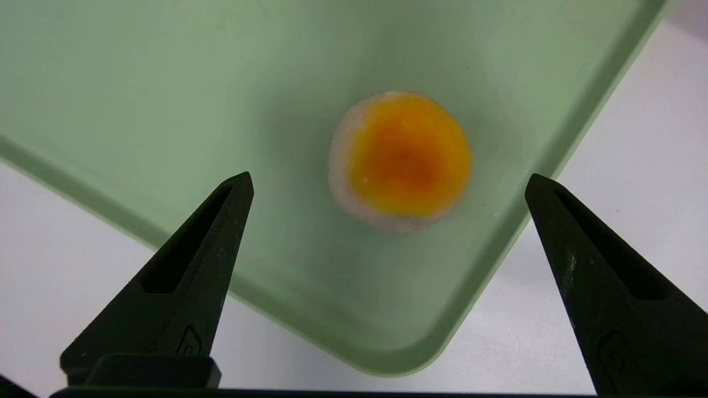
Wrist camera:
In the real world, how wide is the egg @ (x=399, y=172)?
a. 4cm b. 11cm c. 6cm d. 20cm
c
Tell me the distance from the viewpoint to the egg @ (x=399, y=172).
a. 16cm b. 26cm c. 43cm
a
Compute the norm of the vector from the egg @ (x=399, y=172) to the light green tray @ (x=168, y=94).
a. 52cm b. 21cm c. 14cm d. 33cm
c
